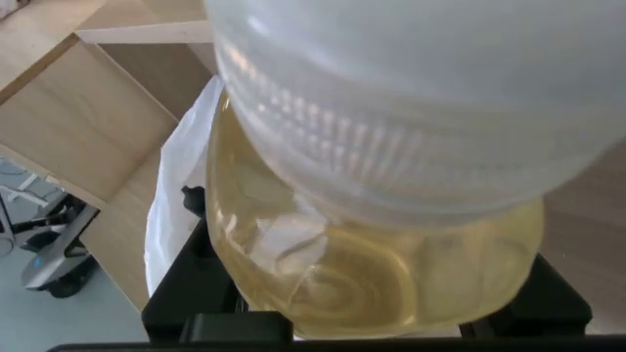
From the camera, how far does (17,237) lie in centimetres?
151.2

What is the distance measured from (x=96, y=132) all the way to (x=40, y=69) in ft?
0.457

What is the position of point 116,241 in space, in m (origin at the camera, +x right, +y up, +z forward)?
(-0.362, -0.123, 0.587)

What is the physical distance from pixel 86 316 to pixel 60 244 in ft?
1.215

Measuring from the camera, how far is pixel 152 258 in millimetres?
386

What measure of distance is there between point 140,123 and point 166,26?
16.85 inches

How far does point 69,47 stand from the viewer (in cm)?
58.2

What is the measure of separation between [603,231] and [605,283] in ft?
0.167

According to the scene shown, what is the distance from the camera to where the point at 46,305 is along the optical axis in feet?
5.349

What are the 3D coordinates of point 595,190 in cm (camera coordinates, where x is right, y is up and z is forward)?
(28.7, -1.6, 32.5)

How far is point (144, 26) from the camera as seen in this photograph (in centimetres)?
37.4

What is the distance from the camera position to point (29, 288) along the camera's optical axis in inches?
58.15

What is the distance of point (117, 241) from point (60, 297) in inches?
56.86

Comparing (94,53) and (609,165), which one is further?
(94,53)

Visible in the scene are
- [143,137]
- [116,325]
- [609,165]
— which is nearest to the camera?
[609,165]

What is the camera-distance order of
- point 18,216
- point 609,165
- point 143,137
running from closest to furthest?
point 609,165
point 143,137
point 18,216

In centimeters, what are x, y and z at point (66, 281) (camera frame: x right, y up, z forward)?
(-120.9, -52.4, 154.9)

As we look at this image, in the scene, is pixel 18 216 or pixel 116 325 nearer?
pixel 116 325

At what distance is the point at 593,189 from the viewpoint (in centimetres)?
32.7

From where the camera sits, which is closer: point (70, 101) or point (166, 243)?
point (166, 243)

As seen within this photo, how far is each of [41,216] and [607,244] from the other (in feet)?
7.152

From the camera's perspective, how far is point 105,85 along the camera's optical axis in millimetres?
636

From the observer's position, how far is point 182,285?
2.89 inches
